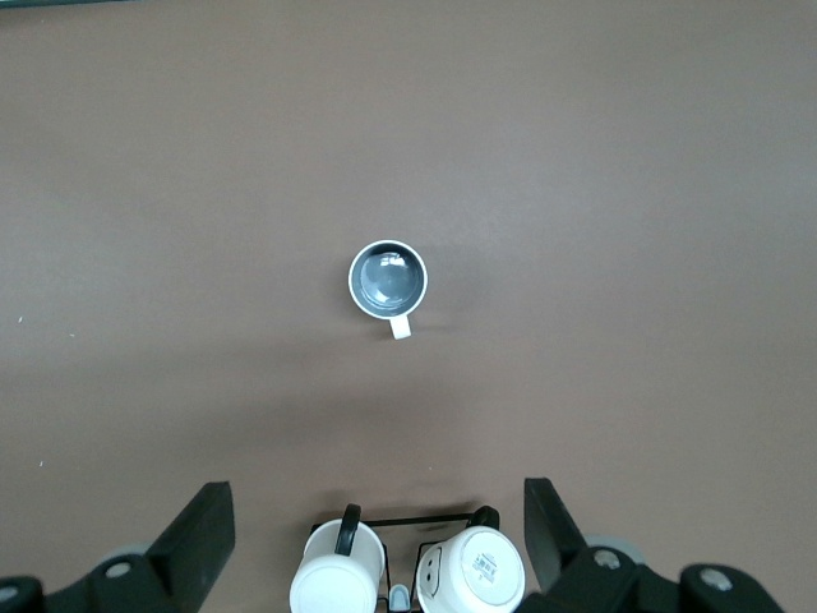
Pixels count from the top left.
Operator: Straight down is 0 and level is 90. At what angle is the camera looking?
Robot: 5°
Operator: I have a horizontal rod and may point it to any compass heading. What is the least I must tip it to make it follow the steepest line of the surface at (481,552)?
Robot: 46°
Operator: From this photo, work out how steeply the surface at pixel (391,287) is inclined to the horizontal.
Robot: 3°
